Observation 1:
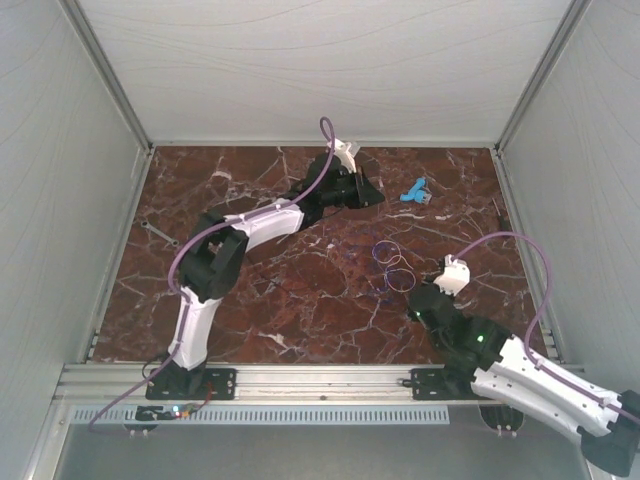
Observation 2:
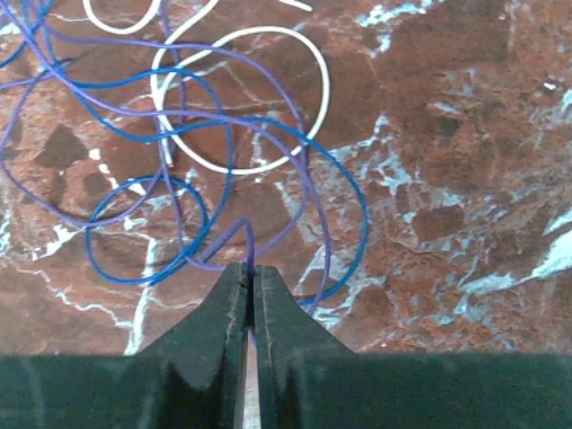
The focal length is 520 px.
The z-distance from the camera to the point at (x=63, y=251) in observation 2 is 253 mm.
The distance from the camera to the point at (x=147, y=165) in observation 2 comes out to 244 mm.
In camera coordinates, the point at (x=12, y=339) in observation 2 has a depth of 257 mm.
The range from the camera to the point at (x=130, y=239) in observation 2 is 244 mm.
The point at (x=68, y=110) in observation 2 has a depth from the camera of 258 mm.
